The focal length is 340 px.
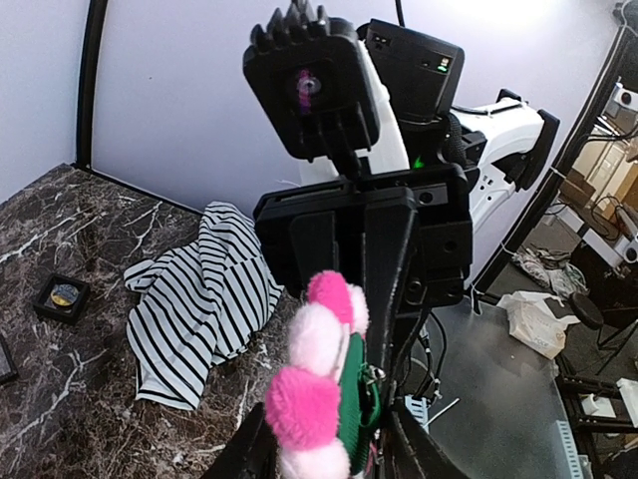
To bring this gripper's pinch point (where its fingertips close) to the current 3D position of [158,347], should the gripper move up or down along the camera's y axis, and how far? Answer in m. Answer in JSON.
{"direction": "down", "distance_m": 0.090}

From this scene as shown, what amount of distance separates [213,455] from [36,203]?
2.307ft

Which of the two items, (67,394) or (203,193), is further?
(203,193)

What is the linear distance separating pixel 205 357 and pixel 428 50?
0.399 meters

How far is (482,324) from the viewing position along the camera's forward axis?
692mm

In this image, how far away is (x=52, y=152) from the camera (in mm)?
594

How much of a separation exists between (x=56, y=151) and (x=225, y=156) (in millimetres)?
412

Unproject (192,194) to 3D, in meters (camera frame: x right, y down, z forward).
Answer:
(-0.271, -0.095, 0.722)

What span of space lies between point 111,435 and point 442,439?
45.2 cm

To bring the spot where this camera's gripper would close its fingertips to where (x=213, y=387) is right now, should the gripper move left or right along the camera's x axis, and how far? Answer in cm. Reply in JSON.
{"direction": "left", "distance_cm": 13.4}

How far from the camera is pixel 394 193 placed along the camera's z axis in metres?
0.138

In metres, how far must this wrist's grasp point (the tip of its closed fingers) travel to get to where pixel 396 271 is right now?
0.055

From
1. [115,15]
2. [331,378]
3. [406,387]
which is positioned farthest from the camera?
[115,15]

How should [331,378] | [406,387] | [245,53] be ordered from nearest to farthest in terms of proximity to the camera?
[331,378] → [245,53] → [406,387]

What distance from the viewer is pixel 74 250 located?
476 millimetres

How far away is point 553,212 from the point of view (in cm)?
60.3

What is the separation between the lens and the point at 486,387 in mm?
541

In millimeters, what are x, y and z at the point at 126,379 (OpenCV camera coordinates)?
(-237, 178, 359)

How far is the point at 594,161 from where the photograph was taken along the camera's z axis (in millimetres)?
2652

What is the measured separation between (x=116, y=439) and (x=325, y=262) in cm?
35.8

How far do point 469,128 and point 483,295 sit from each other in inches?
24.02

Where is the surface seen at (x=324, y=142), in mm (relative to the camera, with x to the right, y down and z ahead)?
(3, -34, 119)

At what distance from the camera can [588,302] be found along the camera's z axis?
180.0cm

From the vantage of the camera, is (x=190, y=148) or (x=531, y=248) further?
(x=531, y=248)

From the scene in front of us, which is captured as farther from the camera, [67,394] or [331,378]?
[67,394]

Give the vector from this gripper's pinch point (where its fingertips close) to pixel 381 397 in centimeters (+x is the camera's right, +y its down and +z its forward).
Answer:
(1.8, -0.5, 0.3)

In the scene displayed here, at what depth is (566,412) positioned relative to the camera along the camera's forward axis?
21.09 inches
